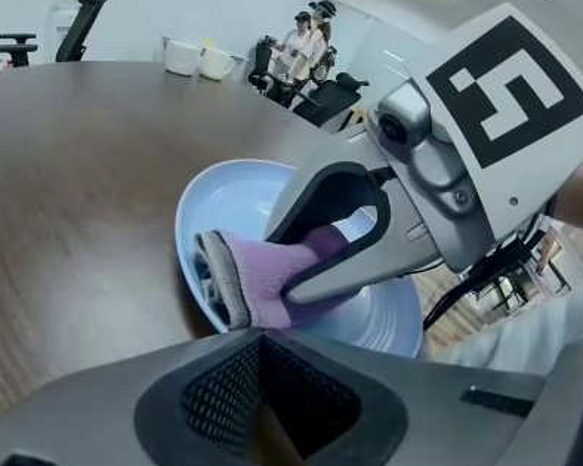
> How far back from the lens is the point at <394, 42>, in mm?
Approximately 3669 mm
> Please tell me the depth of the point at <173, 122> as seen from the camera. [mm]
Approximately 304 mm
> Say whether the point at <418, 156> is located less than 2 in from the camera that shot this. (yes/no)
No
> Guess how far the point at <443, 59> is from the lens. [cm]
Approximately 7.7 cm
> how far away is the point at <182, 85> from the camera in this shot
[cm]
Approximately 46.3 cm
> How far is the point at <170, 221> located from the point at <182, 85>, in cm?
Approximately 49.6 cm
